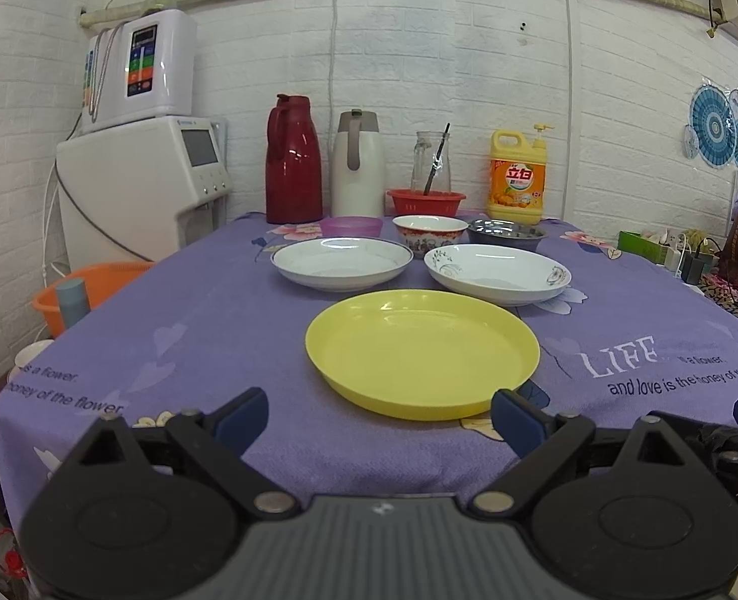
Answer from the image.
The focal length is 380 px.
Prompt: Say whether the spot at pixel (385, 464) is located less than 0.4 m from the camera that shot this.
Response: Yes.

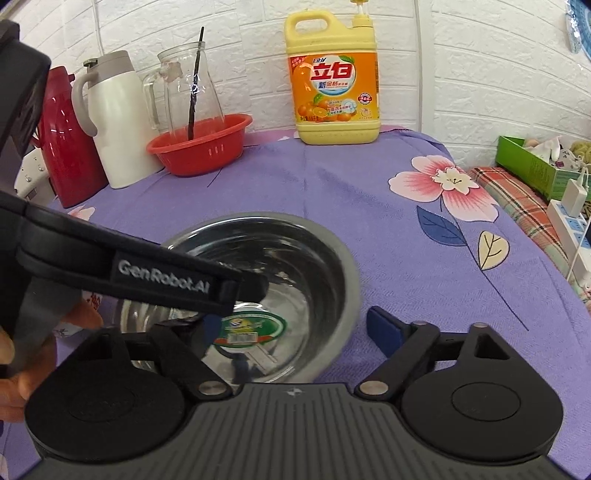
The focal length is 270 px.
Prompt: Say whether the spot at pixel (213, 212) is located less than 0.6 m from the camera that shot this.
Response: Yes.

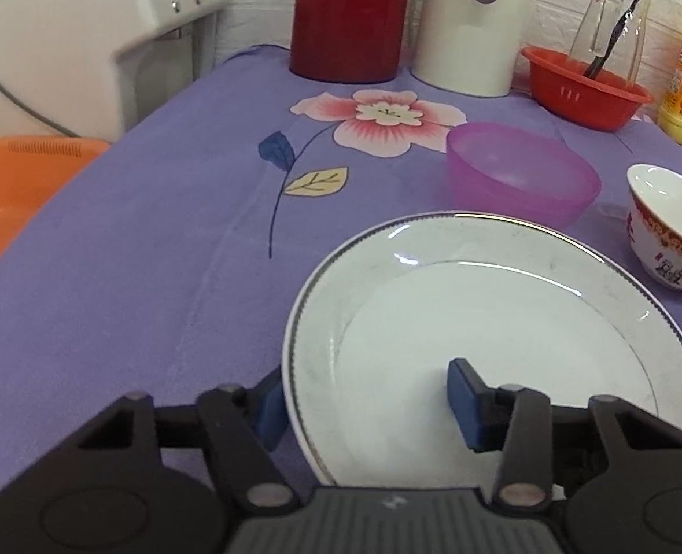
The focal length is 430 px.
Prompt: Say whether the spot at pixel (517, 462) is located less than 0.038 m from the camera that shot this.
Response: No.

